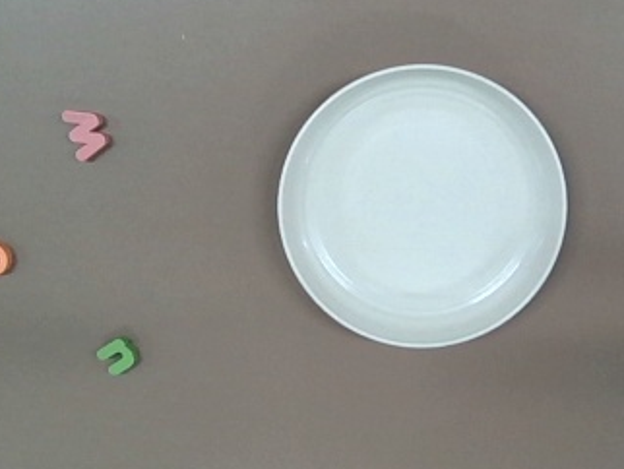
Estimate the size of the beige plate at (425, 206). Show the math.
Real size ≈ 19.9 cm
Edge pixels: (280, 186), (564, 226)
Apparent size = sqrt((564 - 280)^2 + (226 - 186)^2) = 287 px
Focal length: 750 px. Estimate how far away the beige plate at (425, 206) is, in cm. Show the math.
Distance = focal length * real size / apparent size = 750 * 19.9 / 287 = 52.0 cm
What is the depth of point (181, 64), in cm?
51.8
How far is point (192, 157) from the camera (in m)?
0.53
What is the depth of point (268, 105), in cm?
52.5
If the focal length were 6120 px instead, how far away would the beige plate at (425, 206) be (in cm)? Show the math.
Distance = focal length * real size / apparent size = 6120 * 19.9 / 287 = 424.3 cm
